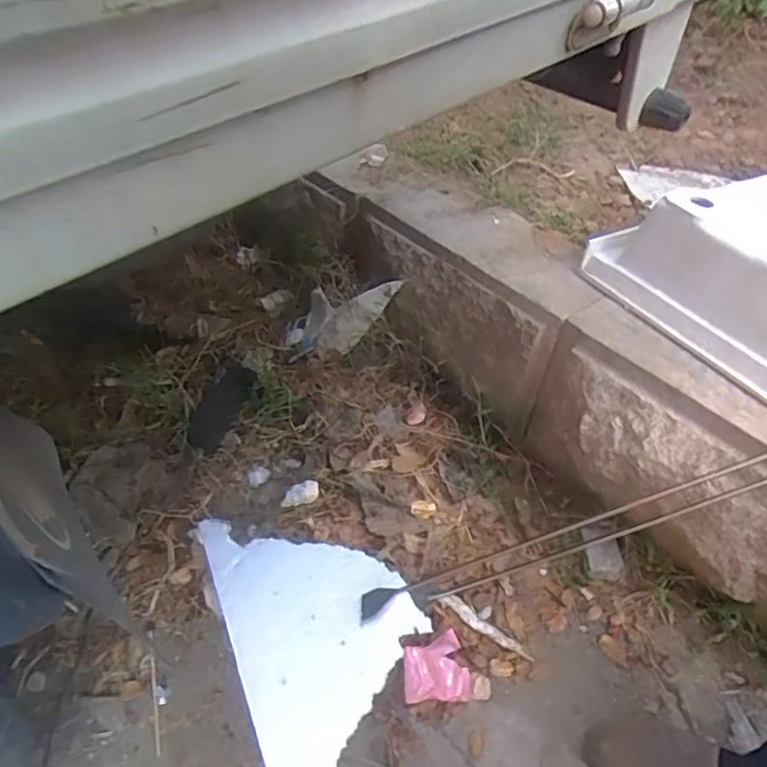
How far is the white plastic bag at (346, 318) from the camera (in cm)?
120.1
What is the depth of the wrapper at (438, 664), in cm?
91.8
